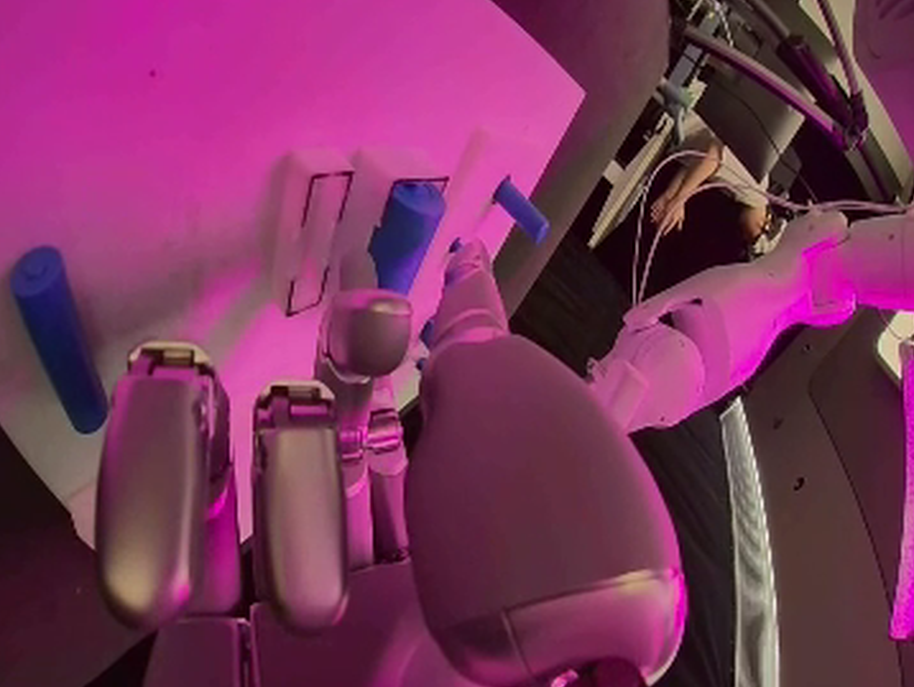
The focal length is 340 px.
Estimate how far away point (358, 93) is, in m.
0.105
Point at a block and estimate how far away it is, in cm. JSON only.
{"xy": [409, 226], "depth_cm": 13.2}
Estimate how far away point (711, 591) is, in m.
1.199
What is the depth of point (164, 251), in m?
0.085
